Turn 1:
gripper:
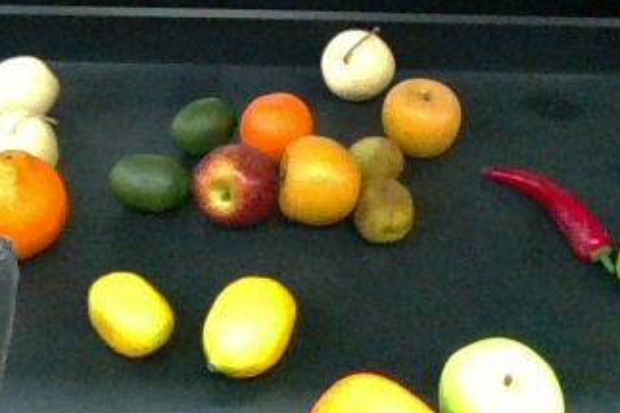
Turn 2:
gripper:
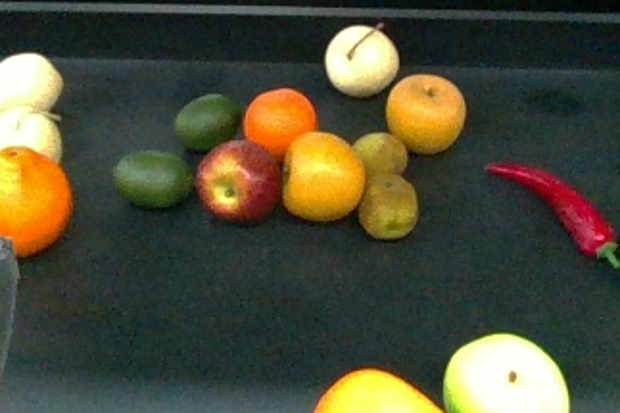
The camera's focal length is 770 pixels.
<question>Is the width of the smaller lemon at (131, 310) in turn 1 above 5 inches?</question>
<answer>no</answer>
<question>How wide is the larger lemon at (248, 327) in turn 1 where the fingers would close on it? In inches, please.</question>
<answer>2.6 inches</answer>
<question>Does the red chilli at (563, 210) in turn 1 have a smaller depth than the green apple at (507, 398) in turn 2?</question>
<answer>no</answer>
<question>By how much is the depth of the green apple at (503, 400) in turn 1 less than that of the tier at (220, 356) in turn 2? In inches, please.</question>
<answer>4.1 inches</answer>
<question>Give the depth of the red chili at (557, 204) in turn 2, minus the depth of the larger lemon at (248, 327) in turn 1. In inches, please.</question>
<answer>6.6 inches</answer>
